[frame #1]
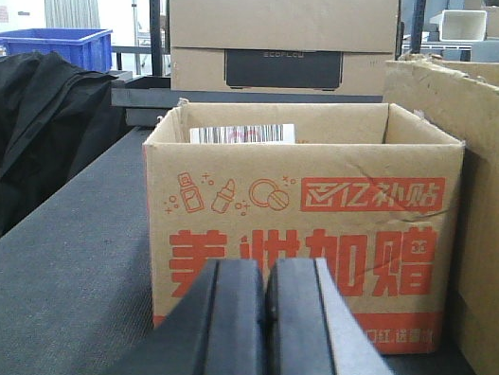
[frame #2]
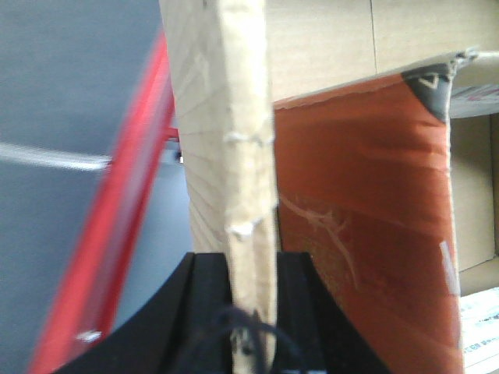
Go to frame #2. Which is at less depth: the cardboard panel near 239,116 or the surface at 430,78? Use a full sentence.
Of the cardboard panel near 239,116 and the surface at 430,78, the shallower in depth is the cardboard panel near 239,116.

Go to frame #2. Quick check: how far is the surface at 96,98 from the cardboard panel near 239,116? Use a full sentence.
The estimated distance from the cardboard panel near 239,116 to the surface at 96,98 is 0.654 meters.

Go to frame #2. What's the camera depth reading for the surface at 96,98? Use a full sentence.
The surface at 96,98 appears at a camera distance of 0.674 meters.

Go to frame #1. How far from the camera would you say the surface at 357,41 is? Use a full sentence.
From the lens, the surface at 357,41 is about 0.913 meters away.

